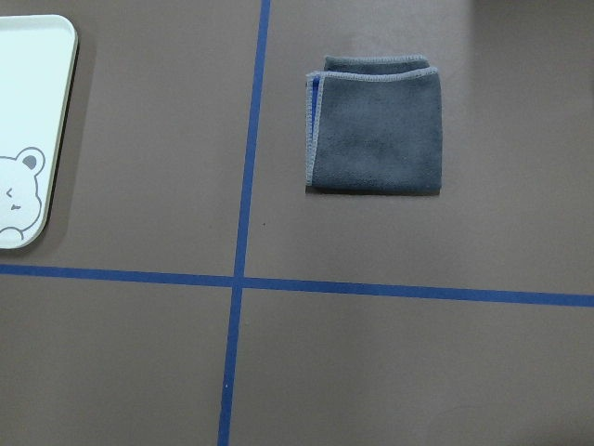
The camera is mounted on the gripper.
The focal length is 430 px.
**Between the spot at pixel (501,102) and the spot at pixel (96,217), how far is it, in meters? Roughly is fine.**
0.41m.

**How far does the camera sit from the spot at pixel (325,177), in meters? Roughly is fine.**
0.40m.

**Which of these is closer to the viewer: the spot at pixel (83,23) or the spot at pixel (501,102)?**
The spot at pixel (501,102).

**What's the camera's distance to the spot at pixel (96,217), in meters? Roughly is fine.**
0.44m.

**Please tell me whether the spot at pixel (107,45) or the spot at pixel (370,312) is farther from the camera.**
The spot at pixel (107,45).

**Checking: how far is the spot at pixel (175,137) from my camera right now, in meters? Roughly is fine.**
0.44m.

**Next, the distance between the spot at pixel (107,45) and the spot at pixel (83,23). I need it in meters. Roughly is fine.**
0.05m.

